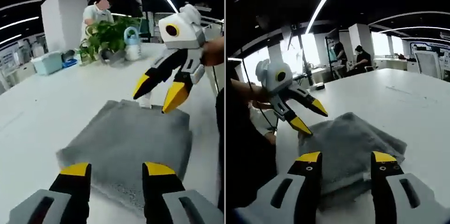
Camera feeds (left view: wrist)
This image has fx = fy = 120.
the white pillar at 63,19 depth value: 233 cm
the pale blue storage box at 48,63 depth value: 68 cm
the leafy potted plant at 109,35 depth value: 59 cm
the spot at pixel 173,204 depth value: 5 cm
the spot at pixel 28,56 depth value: 252 cm
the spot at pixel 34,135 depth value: 26 cm
